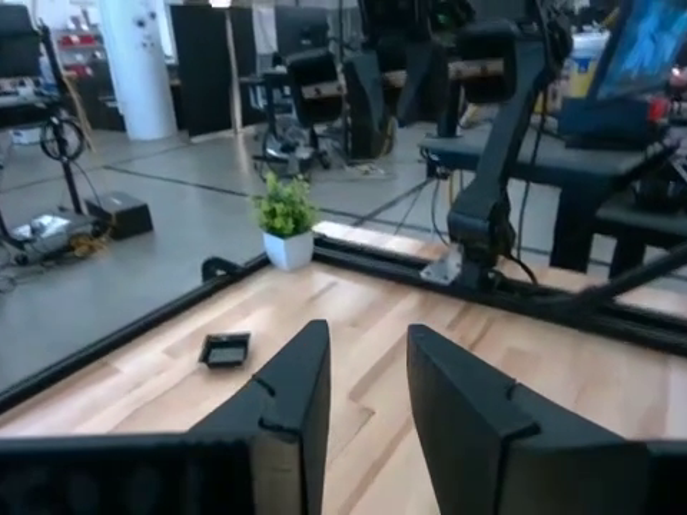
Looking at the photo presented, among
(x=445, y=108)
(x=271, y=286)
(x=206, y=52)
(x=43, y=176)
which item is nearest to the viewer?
(x=445, y=108)

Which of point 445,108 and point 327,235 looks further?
point 327,235

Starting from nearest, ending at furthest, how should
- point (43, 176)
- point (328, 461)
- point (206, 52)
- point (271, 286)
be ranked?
point (328, 461) → point (271, 286) → point (43, 176) → point (206, 52)

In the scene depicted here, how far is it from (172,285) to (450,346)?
279.1 cm

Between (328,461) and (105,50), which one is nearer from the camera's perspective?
(328,461)

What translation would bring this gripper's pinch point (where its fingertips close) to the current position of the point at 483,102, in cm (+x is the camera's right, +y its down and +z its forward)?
(11.1, -15.2, 28.7)

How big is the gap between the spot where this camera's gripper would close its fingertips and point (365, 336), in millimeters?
541

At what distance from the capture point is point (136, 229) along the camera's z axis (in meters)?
3.393

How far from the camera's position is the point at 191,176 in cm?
466.9

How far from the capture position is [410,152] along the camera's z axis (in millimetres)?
4953

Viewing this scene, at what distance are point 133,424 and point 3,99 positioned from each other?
3.359 meters

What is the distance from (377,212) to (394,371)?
289.8cm

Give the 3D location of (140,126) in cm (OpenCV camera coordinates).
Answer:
(-236.5, -152.6, 533.1)

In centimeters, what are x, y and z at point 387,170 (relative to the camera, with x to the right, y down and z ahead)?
(40.9, -81.9, 442.1)

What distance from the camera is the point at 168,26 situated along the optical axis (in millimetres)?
4995

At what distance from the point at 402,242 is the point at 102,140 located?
18.561ft

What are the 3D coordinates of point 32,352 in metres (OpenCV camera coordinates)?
(-1.454, 0.445, 2.100)

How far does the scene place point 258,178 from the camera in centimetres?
454.2

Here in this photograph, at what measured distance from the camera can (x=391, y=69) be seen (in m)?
0.396

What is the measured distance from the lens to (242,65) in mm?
5084

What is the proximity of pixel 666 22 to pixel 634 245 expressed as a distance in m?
0.445

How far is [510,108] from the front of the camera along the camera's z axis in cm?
66.7

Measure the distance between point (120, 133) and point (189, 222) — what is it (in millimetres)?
3010

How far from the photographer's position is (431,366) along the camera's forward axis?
0.280 ft

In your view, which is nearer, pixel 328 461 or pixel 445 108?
pixel 445 108

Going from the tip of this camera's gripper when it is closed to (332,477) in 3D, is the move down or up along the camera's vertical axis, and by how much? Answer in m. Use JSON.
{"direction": "down", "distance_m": 0.188}

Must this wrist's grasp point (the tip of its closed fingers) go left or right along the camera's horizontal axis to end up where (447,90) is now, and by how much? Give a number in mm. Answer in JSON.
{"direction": "right", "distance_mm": 78}
